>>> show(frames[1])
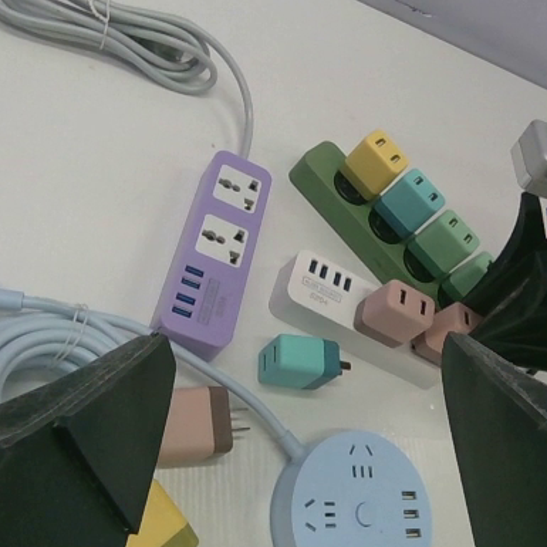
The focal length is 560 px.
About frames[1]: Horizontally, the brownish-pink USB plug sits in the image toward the right.
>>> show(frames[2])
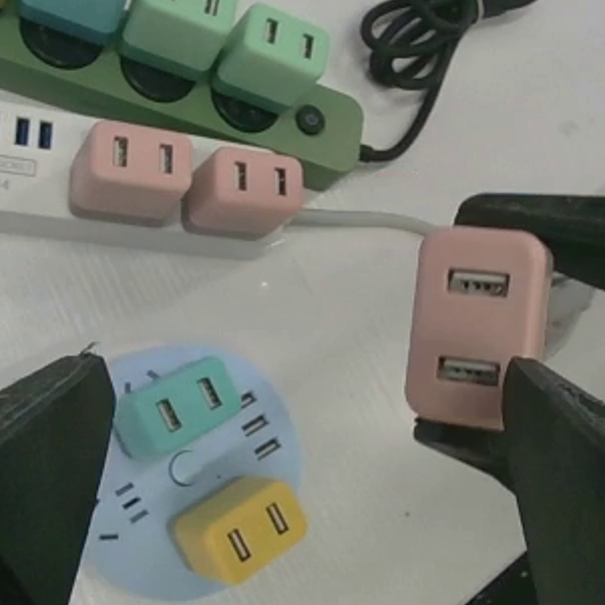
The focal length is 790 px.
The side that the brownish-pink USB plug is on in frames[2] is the right.
